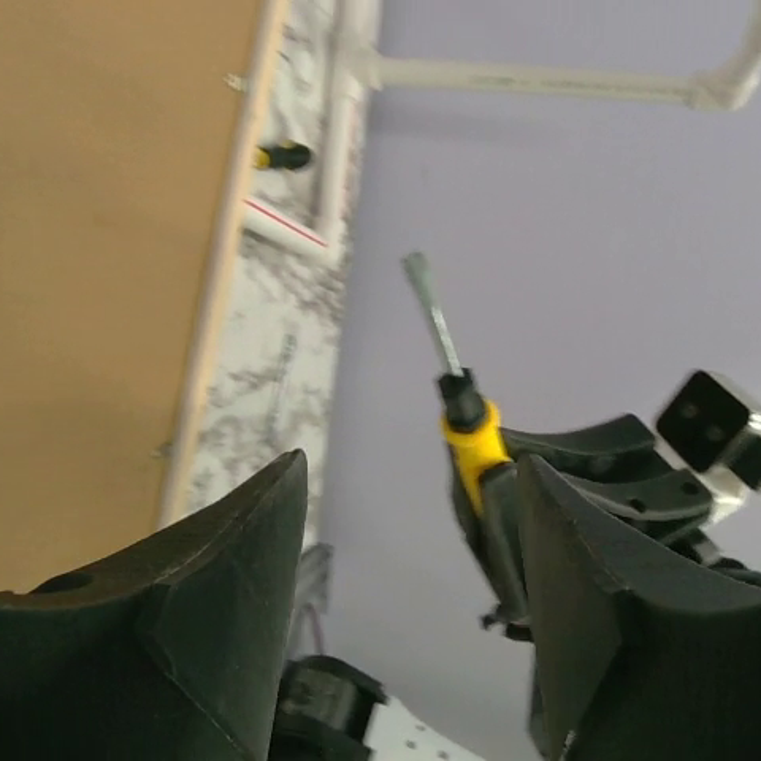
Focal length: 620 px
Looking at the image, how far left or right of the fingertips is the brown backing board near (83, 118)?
Estimate: 152mm left.
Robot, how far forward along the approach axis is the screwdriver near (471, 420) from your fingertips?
34mm or so.
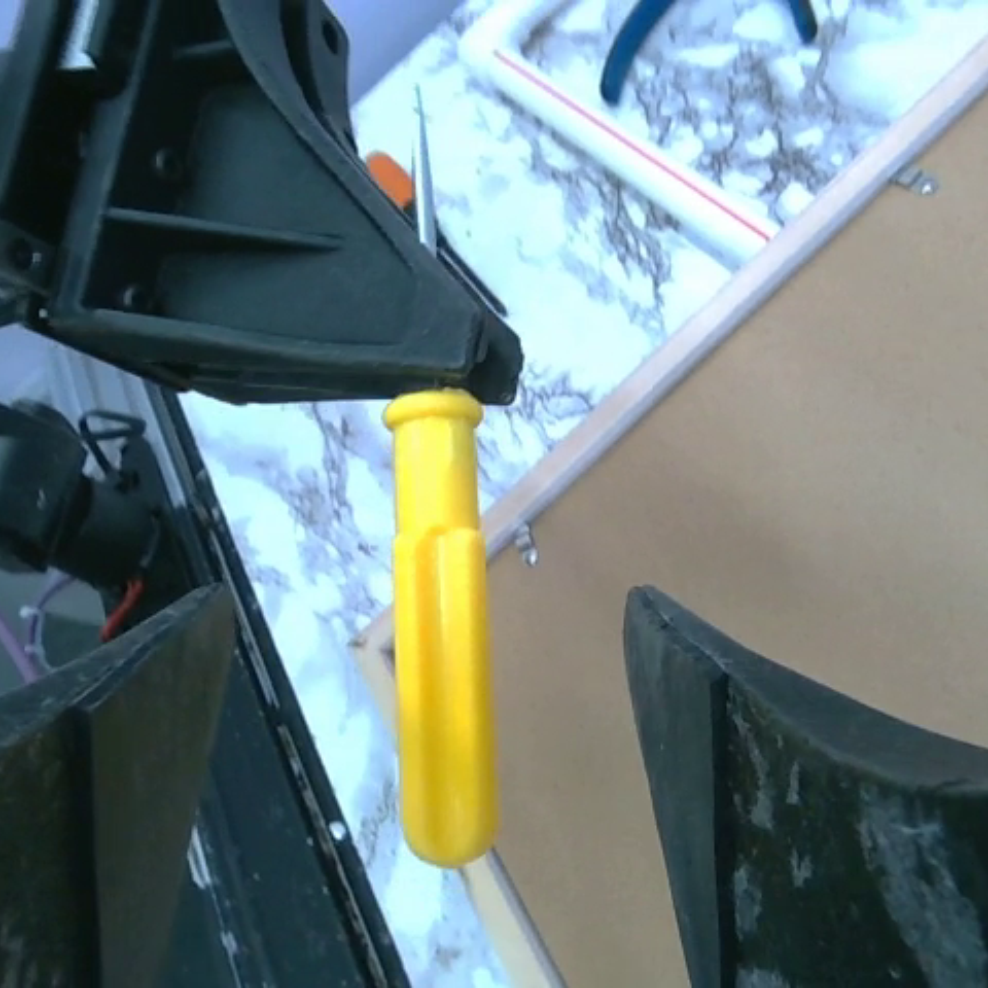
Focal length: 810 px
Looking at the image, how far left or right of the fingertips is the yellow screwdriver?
Estimate: 3mm right.
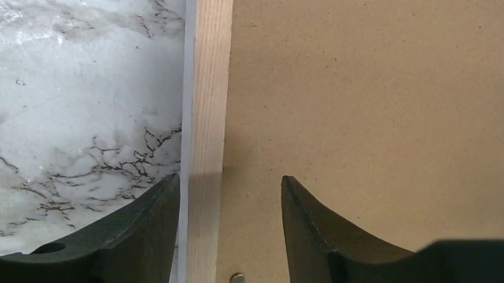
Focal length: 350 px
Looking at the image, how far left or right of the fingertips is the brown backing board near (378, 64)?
Estimate: 76mm right.
